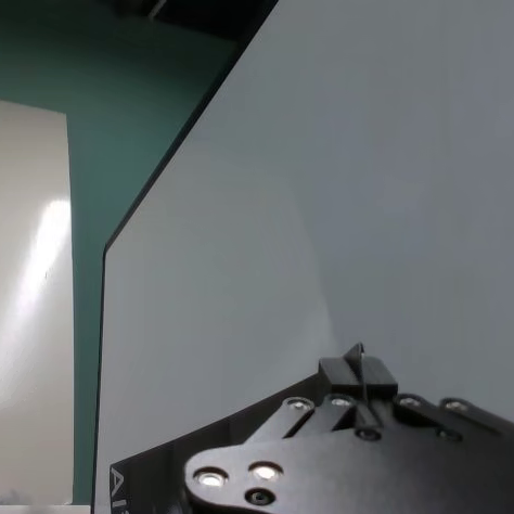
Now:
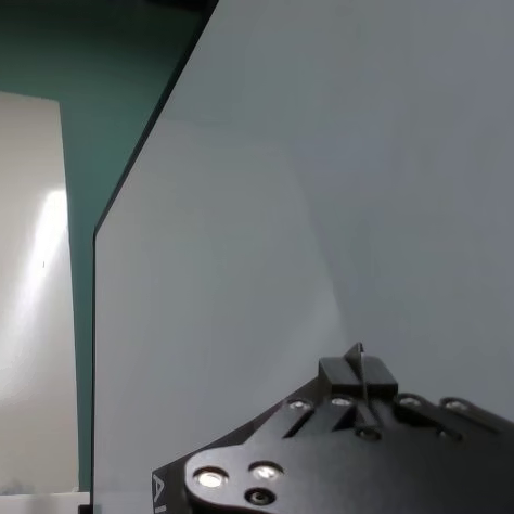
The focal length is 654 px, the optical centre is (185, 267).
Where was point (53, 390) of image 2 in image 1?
[51, 401]
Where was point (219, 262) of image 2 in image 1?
[243, 293]
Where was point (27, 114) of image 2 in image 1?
[34, 124]
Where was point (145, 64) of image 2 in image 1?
[152, 80]
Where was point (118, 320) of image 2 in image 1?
[129, 338]
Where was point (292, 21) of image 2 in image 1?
[329, 71]
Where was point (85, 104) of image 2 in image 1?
[91, 116]
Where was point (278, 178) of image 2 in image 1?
[309, 219]
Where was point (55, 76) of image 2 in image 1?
[63, 87]
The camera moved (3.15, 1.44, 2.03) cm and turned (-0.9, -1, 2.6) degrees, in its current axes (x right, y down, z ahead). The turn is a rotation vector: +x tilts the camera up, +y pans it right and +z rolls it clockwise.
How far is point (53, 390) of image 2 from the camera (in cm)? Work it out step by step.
Same point in image 1: (51, 401)
Lens distortion: small
Corrected for the turn = (51, 401) rotated by (0.9, 1, -2.6) degrees = (69, 396)
Shift in x = 69 - 53 = 16 px
Pixels from centre = 69 - 185 = -116 px
Depth = (focal length · move right - pixels from centre · move ahead) / shift = (654 · 3.15 - (-116) · 2.03) / 16 = (2060.1 - (-235.48)) / 16 = 2295.58 / 16 = 143.5 cm
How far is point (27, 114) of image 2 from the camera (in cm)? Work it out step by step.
Same point in image 1: (34, 124)
Lens distortion: small
Corrected for the turn = (34, 124) rotated by (0.9, 1, -2.6) degrees = (39, 121)
Shift in x = 39 - 27 = 12 px
Pixels from centre = 39 - 185 = -146 px
Depth = (focal length · move right - pixels from centre · move ahead) / shift = (654 · 3.15 - (-146) · 2.03) / 12 = (2060.1 - (-296.38)) / 12 = 2356.48 / 12 = 196.4 cm
